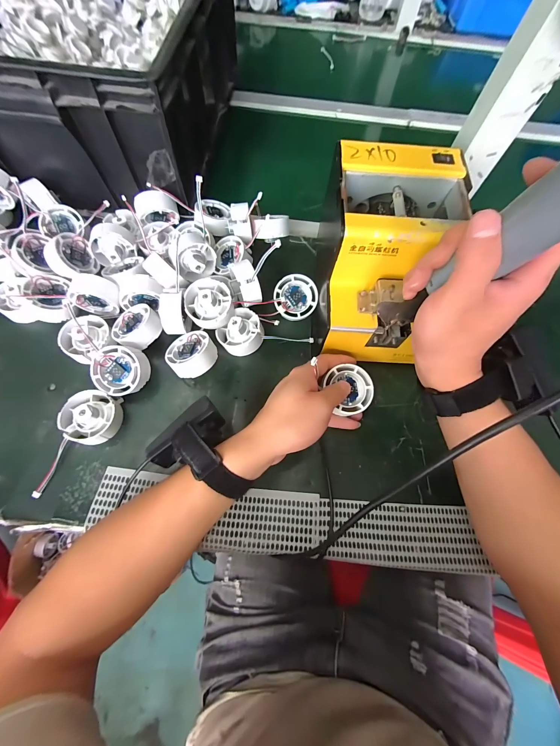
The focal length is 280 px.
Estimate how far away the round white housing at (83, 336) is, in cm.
34.0
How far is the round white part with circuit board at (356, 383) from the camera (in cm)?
30.4
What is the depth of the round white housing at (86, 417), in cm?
30.5
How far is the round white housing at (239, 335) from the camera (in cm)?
34.6
